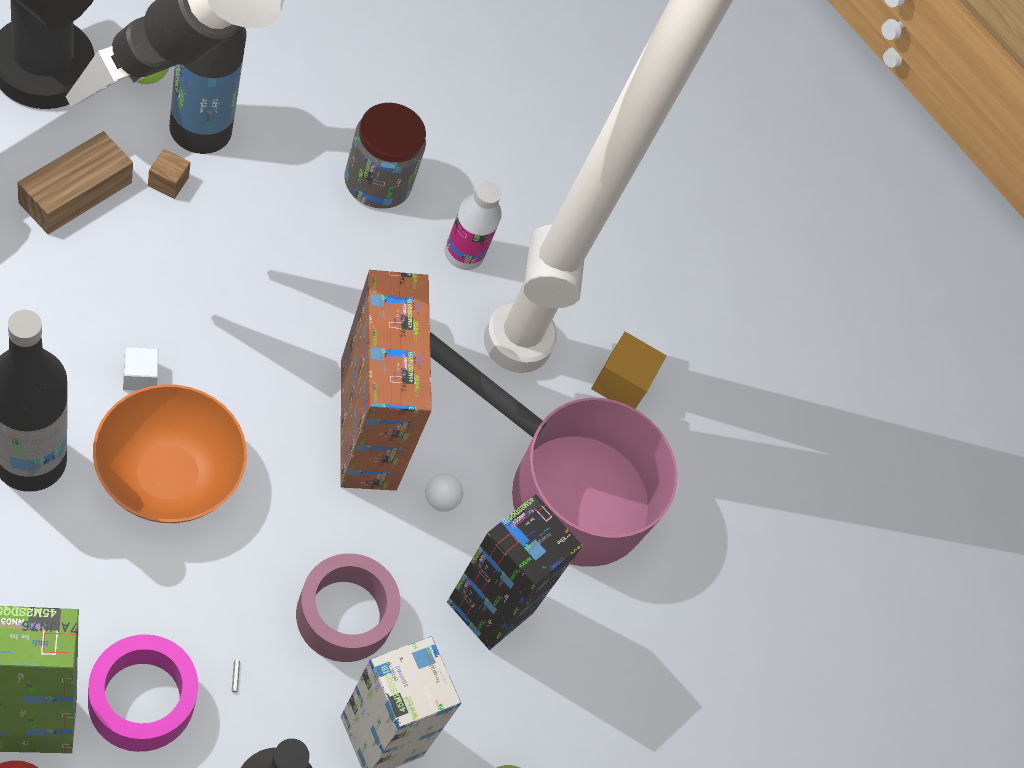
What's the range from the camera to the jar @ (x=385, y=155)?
The camera depth at the jar @ (x=385, y=155) is 6.3 feet.

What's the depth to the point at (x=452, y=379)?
Relative to the camera, the point at (x=452, y=379) sits at a depth of 6.4 feet.

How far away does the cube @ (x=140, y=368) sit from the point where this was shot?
The camera is separated from the cube @ (x=140, y=368) by 6.0 feet.

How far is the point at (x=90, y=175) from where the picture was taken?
The point at (x=90, y=175) has a depth from the camera of 6.3 feet.

